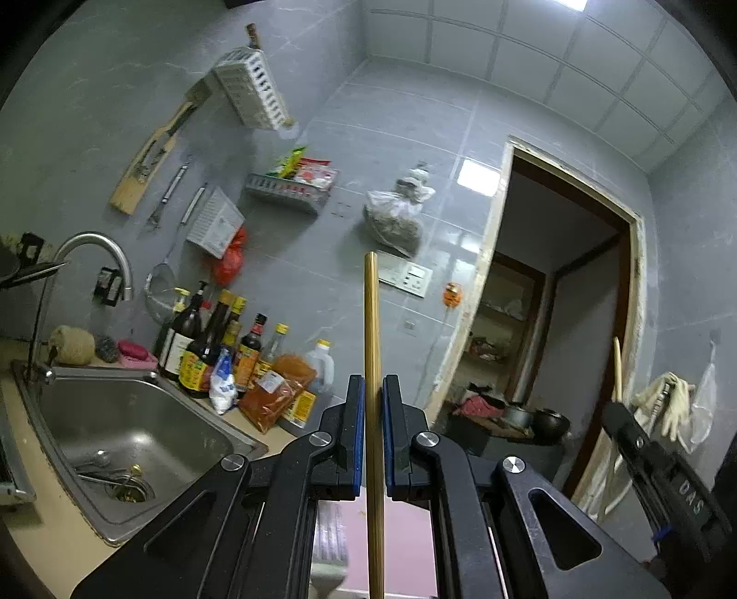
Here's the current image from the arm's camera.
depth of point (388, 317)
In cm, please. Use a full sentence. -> The distance from the camera to point (388, 317) comes out to 77.1 cm.
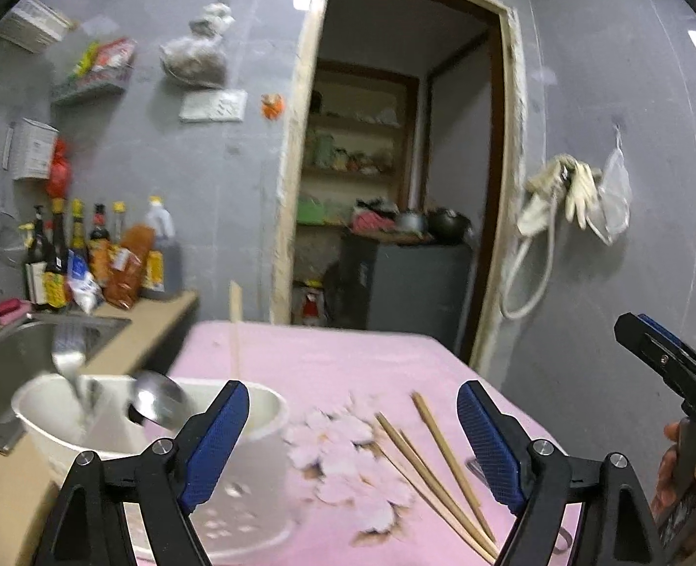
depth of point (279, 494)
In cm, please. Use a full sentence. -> The distance from the camera to point (279, 494) comes out to 14.7 cm.
